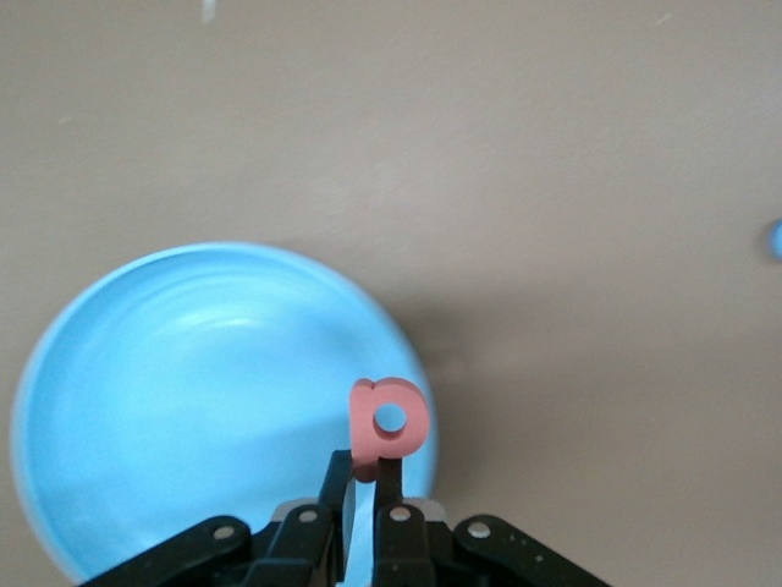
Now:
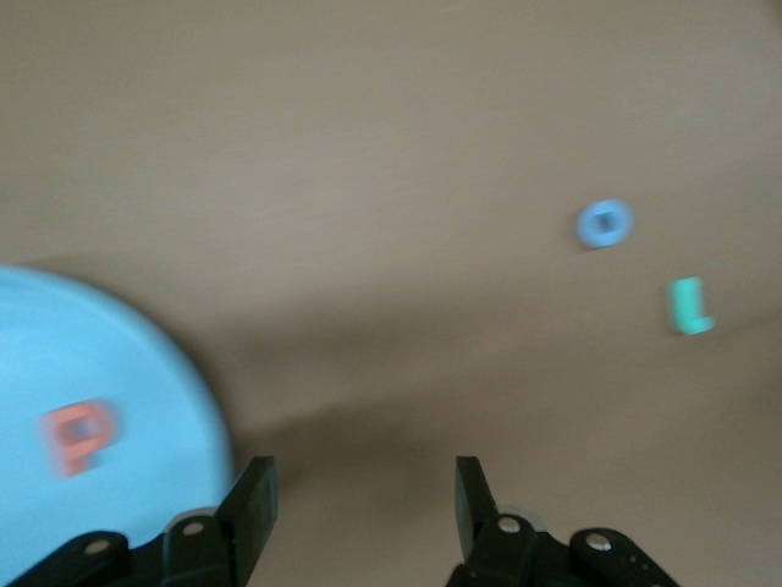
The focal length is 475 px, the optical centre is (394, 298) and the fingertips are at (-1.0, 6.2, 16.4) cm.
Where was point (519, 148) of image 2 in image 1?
[717, 158]
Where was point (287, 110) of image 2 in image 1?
[491, 114]
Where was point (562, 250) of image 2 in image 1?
[753, 260]
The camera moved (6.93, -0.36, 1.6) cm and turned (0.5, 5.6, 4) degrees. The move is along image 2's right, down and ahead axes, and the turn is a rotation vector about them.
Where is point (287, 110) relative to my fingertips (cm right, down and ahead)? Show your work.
Match in image 1: (491, 114)
Lens distortion: small
With the camera's turn undone = (491, 114) rotated by (-0.5, -5.6, -4) degrees = (431, 117)
Parallax in x = 431 − 287 = 144 px
Pixels from centre = 431 − 394 = 37 px
Depth = (focal length × move right − pixels from centre × move ahead) ÷ parallax = (475 × 6.93 − 37 × 1.6) ÷ 144 = (3291.75 − 59.2) ÷ 144 = 3232.55 ÷ 144 = 22.4 cm
Right of the camera = (x − centre x) × depth ÷ focal length = (287 − 394) × 22.4 ÷ 475 = -5.0 cm
Down from the camera = (y − centre y) × depth ÷ focal length = (110 − 298) × 22.4 ÷ 475 = -8.9 cm
From the fingertips = (right, down, depth) − fingertips = (-5.0, -8.9, 22.4) − (-1.0, 6.2, 16.4) = (-4.0, -15.1, 6.0) cm
Between the fingers? no
